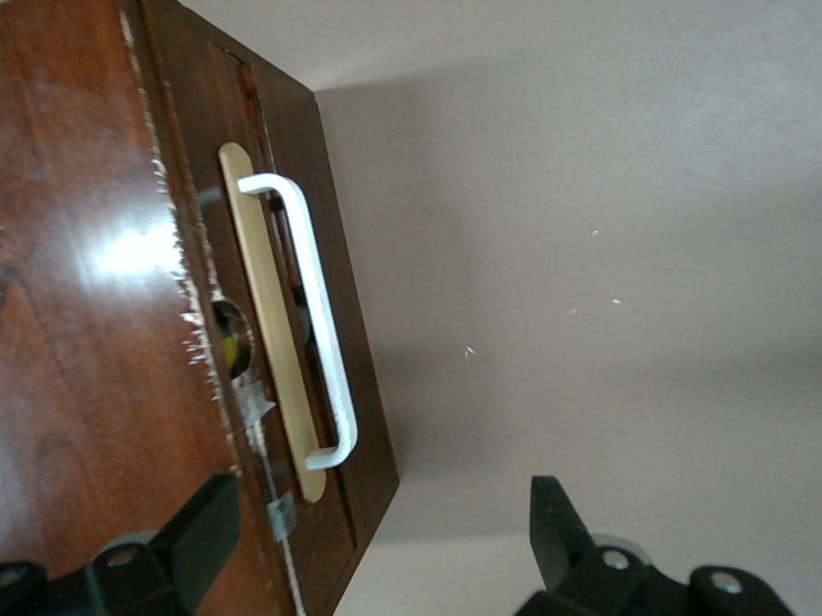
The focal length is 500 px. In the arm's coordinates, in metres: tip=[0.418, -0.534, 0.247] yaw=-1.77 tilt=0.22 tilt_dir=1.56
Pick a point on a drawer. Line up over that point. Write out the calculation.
Drawer: at (276, 348)
Spot straight below the gripper: (470, 348)
Error right in the image ≈ -0.088 m
Error up in the image ≈ 0.031 m
Image right, in the arm's axes = (cos(yaw), sin(yaw)) = (cos(-1.77), sin(-1.77)) = (-0.198, -0.980)
Image up, in the arm's axes = (-sin(yaw), cos(yaw)) = (0.980, -0.198)
Move = error right * image right + error up * image up = -0.088 * (-0.198, -0.980) + 0.031 * (0.980, -0.198) = (0.048, 0.080) m
New position = tip + move = (0.418, -0.534) + (0.048, 0.080) = (0.466, -0.454) m
Distance to move = sqrt(0.048^2 + 0.080^2) = 0.093 m
Lined up before moving (within 0.02 m)? 0.093 >= 0.02, so no
